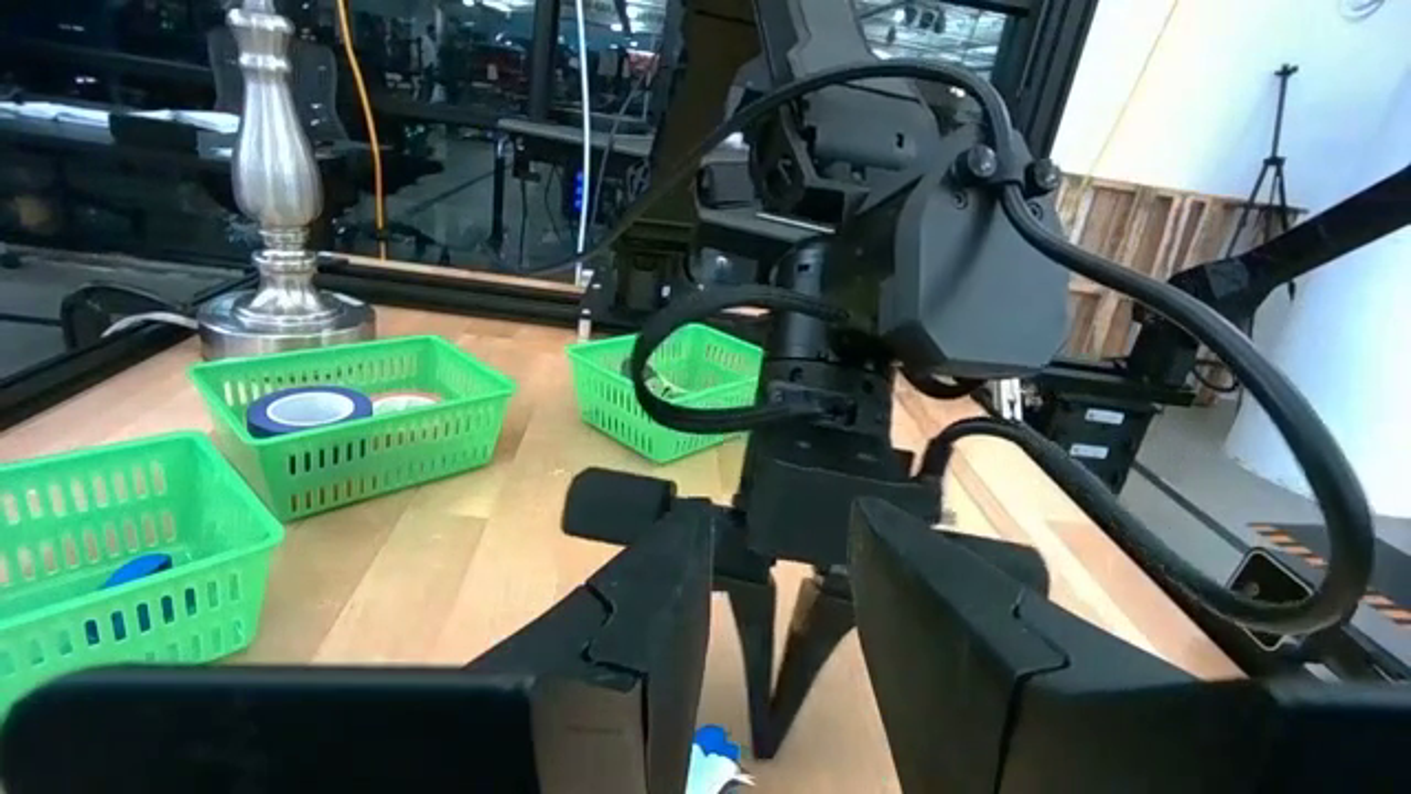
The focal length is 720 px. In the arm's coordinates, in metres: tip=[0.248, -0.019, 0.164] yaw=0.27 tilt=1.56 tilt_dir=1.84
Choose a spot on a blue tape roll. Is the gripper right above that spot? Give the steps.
Blue tape roll: pixel (287, 411)
Spot straight below the gripper: below the picture
Offset right in the picture ≈ -0.236 m
Offset up in the picture ≈ 0.285 m
Picture right, in the arm's axes = (cos(yaw), sin(yaw)) = (cos(0.27), sin(0.27)) = (0.964, 0.267)
Picture up, in the arm's axes = (-sin(yaw), cos(yaw)) = (-0.267, 0.964)
Move = offset right * picture right + offset up * picture up = -0.236 * (0.964, 0.267) + 0.285 * (-0.267, 0.964) = (-0.304, 0.212) m
Target = tip + move = (0.248, -0.019) + (-0.304, 0.212) = (-0.056, 0.193) m
Distance to move = sqrt((-0.304)^2 + 0.212^2) = 0.371 m
Lined up (within 0.02 m)? 0.371 >= 0.02, so no
